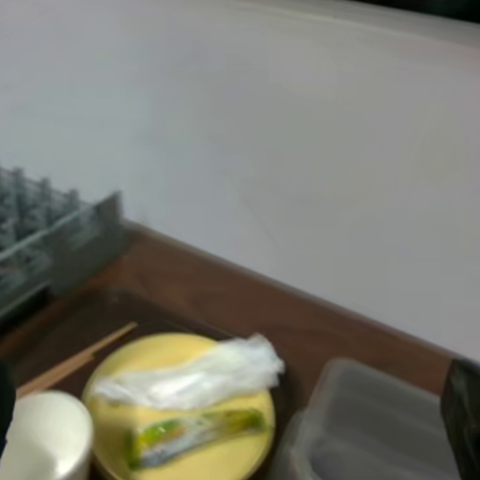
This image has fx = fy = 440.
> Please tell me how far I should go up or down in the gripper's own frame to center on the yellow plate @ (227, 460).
Shift 28.7 cm down.
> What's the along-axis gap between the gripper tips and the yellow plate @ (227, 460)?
Looks like 21.1 cm.
